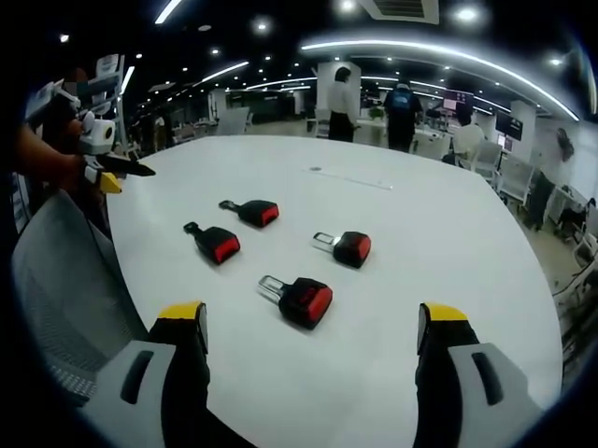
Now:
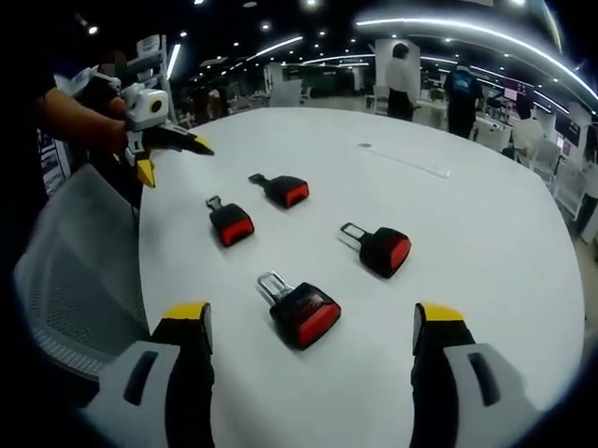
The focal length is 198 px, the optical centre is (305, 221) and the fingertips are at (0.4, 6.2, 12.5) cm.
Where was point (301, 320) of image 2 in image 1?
[306, 302]
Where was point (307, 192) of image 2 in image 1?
[277, 212]
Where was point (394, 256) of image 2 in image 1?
[361, 250]
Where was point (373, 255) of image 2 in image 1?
[344, 252]
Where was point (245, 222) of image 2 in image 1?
[232, 240]
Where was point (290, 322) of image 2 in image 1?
[297, 308]
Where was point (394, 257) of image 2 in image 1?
[361, 250]
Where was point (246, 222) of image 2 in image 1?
[233, 240]
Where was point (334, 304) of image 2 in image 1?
[328, 288]
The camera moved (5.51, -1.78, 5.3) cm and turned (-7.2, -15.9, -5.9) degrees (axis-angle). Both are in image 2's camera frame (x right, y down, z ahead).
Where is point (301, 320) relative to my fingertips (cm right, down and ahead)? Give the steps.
Match in image 1: (306, 302)
Lens distortion: small
Without the rotation = (306, 302) rotated by (7.2, 15.9, 5.9) degrees = (354, 279)
Shift in x = 354 - 301 = 53 px
Pixels from centre = 354 - 305 = 49 px
Depth = (focal length · move right - pixels from centre · move ahead) / shift = (198 · 5.51 - 49 · 5.3) / 53 = (1090.98 - 259.7) / 53 = 831.28 / 53 = 15.7 cm
Right of the camera ≈ -0.3 cm
Down from the camera ≈ 8.7 cm
Offset = (right, down, depth) - fingertips = (-0.3, 8.7, 15.7) - (0.4, 6.2, 12.5) = (-0.7, 2.5, 3.2) cm
Is that point where the fingertips would close? no
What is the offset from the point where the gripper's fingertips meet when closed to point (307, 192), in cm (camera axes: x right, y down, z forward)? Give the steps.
Match in image 1: (277, 212)
Lens distortion: small
Without the rotation = (277, 212) rotated by (7.2, 15.9, 5.9) degrees = (335, 187)
Shift in x = 335 - 307 = 28 px
Pixels from centre = 335 - 305 = 30 px
Depth = (focal length · move right - pixels from centre · move ahead) / shift = (198 · 5.51 - 30 · 5.3) / 28 = (1090.98 - 159) / 28 = 931.98 / 28 = 33.3 cm
Right of the camera ≈ 0.5 cm
Down from the camera ≈ -4.8 cm
Offset = (right, down, depth) - fingertips = (0.5, -4.8, 33.3) - (0.4, 6.2, 12.5) = (0.1, -11.0, 20.8) cm
Is that point where the fingertips would close? no
